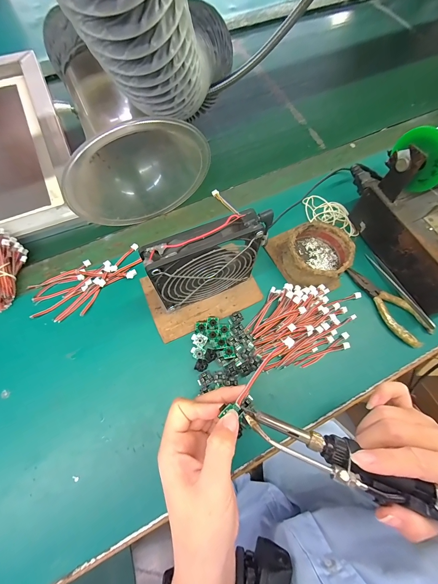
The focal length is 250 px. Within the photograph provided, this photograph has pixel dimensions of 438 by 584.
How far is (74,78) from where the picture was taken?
0.306 m

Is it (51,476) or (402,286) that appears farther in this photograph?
(402,286)

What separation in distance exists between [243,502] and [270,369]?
203 mm

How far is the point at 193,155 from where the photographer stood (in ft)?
1.040

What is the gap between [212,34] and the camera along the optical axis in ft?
1.014

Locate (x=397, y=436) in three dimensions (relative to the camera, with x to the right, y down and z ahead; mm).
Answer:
(133, 107, 189)

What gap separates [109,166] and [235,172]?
0.206 meters

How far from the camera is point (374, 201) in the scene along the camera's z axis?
33.8 centimetres

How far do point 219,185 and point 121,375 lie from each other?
328 millimetres

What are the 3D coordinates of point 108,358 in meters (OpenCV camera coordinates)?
(-0.136, 0.082, 0.314)

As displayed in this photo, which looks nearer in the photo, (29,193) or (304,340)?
(304,340)

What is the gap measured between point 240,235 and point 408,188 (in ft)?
0.810

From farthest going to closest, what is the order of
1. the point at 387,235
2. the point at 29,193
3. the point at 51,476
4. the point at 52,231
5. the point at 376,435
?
1. the point at 29,193
2. the point at 52,231
3. the point at 387,235
4. the point at 51,476
5. the point at 376,435

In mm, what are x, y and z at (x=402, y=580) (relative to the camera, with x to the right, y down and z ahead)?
(137, 214, 189)

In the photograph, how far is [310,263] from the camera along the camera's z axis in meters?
0.362

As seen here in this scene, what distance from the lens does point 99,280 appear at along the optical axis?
34.7 cm

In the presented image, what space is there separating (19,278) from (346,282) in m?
0.455

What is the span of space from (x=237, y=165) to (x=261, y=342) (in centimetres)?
30.9

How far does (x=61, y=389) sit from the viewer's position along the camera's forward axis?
298 millimetres

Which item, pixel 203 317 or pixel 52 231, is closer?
pixel 203 317

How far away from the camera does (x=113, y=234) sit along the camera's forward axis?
379 millimetres

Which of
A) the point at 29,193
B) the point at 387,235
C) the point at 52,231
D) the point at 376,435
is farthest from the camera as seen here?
the point at 29,193

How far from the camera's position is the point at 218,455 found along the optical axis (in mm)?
172
